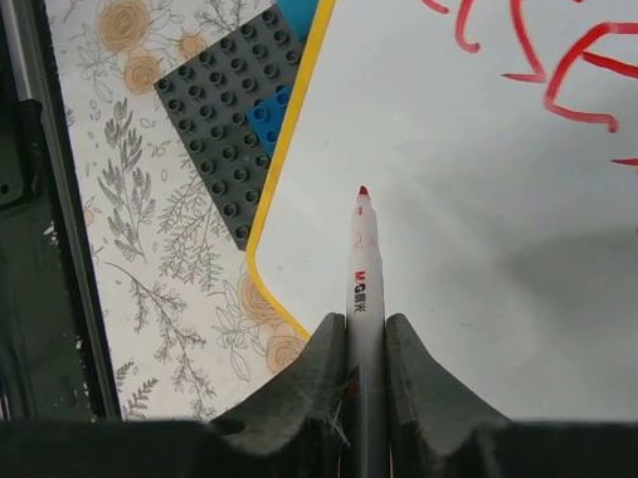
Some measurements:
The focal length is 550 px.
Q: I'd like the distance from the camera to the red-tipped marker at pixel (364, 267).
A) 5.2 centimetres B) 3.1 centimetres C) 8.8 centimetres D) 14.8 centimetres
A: D)
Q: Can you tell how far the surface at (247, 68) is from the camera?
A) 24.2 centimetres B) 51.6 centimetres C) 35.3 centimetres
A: C)
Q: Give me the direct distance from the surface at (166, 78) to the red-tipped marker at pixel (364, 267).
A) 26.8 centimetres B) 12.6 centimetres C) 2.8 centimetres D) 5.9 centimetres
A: A)
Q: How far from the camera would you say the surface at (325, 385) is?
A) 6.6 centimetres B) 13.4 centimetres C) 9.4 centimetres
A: C)
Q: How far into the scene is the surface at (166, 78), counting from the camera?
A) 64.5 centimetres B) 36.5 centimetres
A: B)
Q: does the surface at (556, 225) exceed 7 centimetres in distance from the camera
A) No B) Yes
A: B)
